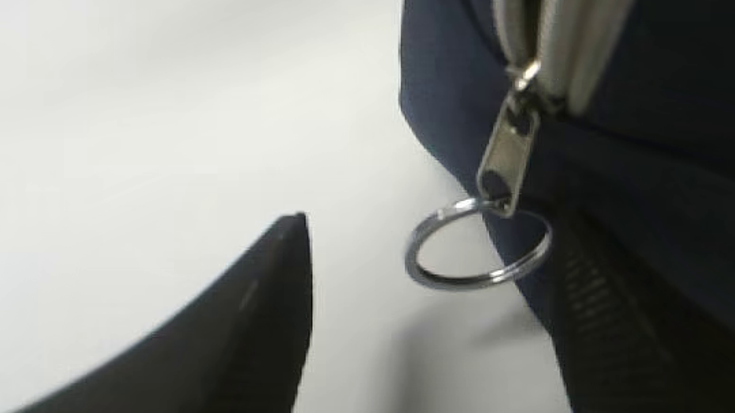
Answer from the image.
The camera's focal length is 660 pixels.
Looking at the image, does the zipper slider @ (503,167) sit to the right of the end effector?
Yes
